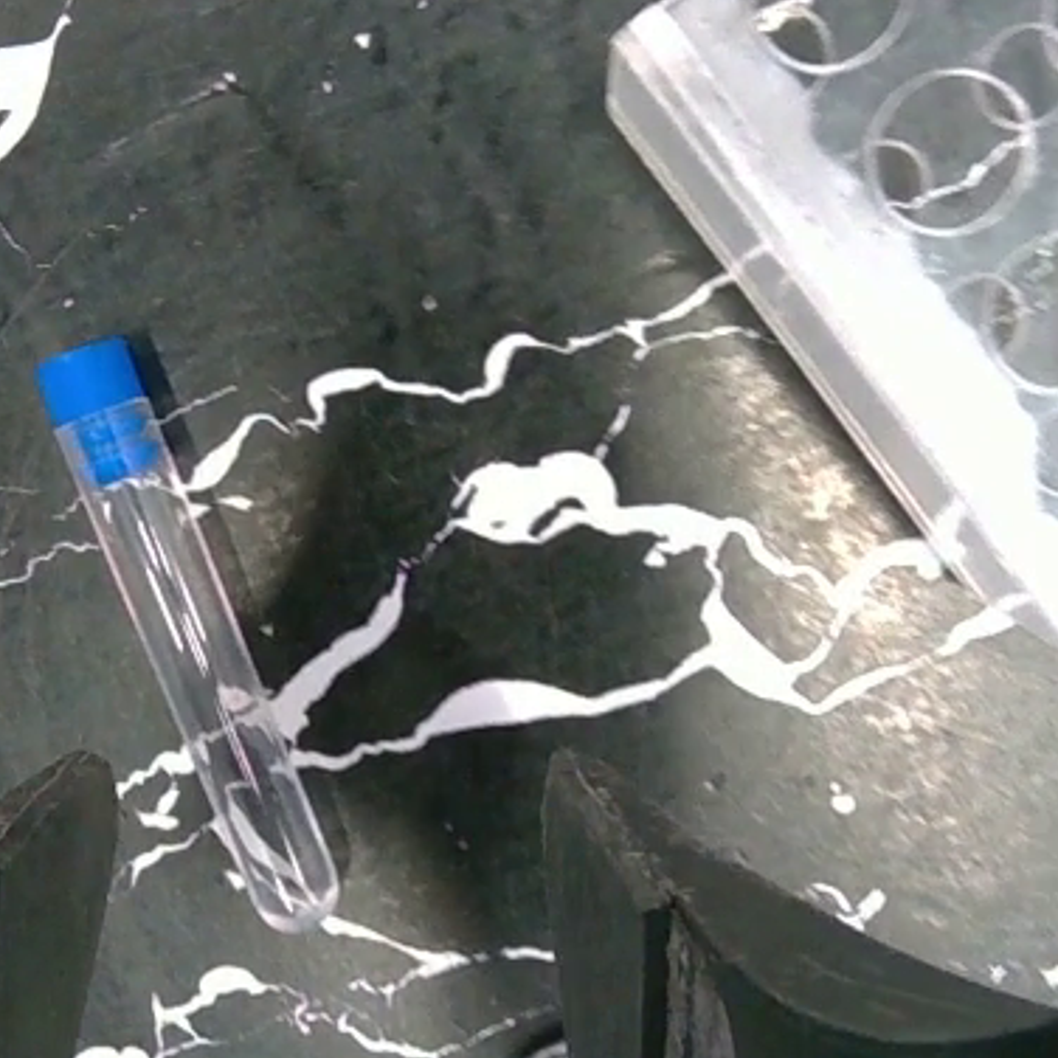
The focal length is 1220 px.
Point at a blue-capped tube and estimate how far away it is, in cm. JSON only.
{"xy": [88, 381], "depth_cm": 15.5}
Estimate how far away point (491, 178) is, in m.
0.152
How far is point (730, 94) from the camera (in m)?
0.114
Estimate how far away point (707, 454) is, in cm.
15.5
